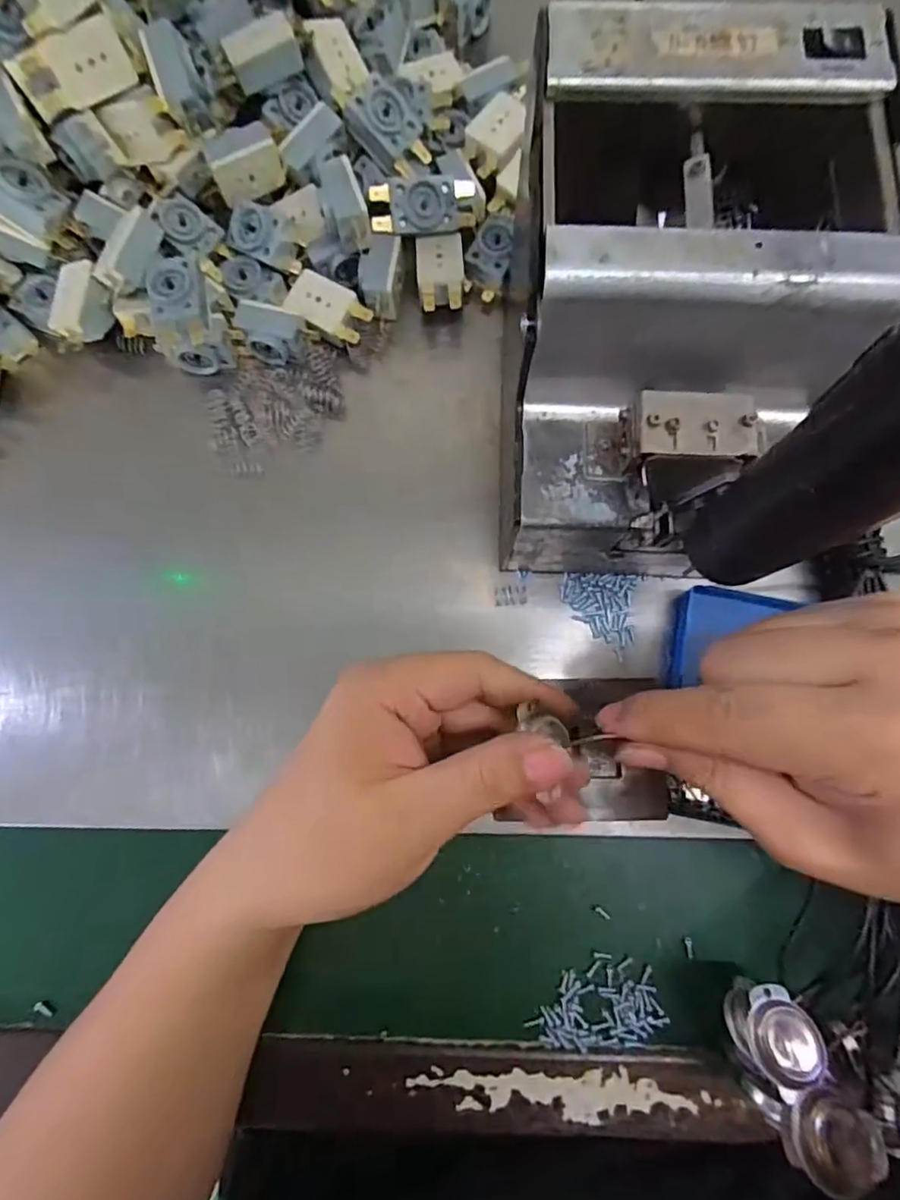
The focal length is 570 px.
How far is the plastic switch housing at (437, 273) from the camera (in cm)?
33.3
